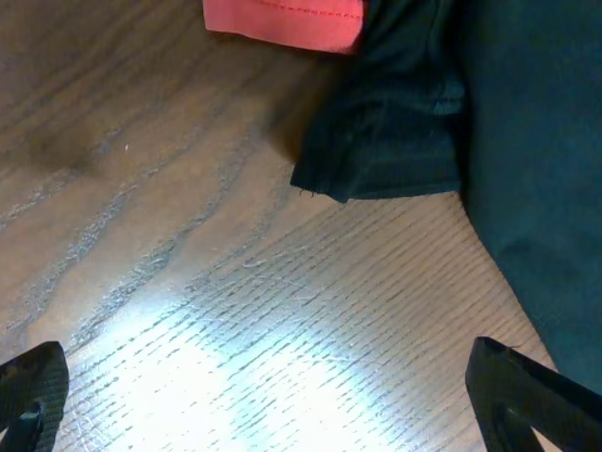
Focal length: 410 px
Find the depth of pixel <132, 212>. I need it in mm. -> 150 mm
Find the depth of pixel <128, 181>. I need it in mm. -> 148 mm
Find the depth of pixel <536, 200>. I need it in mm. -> 180 mm
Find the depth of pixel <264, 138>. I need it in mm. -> 159 mm
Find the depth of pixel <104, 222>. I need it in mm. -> 148 mm
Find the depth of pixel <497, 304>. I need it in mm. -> 206 mm
